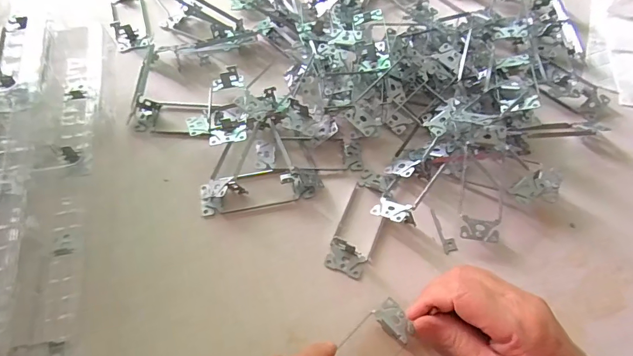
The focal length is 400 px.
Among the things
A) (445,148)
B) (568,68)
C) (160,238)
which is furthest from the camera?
(568,68)

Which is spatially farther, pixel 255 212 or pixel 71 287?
pixel 255 212

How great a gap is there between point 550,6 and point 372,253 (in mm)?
380

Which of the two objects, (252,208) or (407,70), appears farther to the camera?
(407,70)

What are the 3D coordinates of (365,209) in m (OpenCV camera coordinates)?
(0.046, 0.029, 0.373)

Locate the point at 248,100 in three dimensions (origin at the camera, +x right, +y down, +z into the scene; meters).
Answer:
(-0.064, -0.074, 0.380)

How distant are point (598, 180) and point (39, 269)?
0.49m

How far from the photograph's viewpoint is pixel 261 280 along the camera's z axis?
0.34 metres

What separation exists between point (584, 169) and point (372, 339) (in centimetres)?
27.4

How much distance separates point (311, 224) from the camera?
0.36m

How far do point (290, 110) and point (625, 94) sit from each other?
1.214ft

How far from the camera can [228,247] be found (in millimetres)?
347

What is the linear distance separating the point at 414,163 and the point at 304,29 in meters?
0.19

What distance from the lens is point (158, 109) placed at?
0.41 m

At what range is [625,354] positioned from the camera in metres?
0.33

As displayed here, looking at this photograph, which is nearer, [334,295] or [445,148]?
[334,295]

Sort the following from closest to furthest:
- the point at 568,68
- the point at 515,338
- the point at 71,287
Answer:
1. the point at 515,338
2. the point at 71,287
3. the point at 568,68

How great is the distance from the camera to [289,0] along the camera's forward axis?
49.0 cm

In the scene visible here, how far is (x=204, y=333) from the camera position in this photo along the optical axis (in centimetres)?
32.1

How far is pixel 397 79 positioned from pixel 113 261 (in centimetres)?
31.1

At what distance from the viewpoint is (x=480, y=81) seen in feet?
1.27

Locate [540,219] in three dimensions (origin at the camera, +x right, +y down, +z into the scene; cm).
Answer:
(21.1, 3.9, 37.6)

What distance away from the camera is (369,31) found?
446 millimetres
